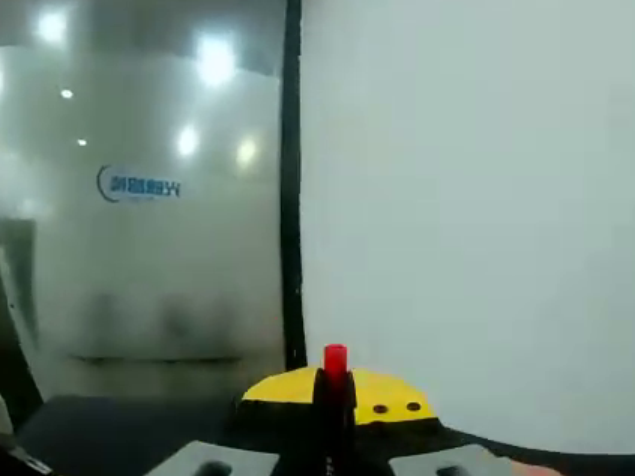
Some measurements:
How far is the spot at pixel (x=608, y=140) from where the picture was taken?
around 9.4 in
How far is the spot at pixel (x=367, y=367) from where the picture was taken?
around 25.0 in
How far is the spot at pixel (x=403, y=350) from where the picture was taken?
around 21.4 in
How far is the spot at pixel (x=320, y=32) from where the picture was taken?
around 34.8 in
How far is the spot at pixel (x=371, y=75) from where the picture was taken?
around 25.5 in
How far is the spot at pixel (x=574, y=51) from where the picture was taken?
around 10.1 in
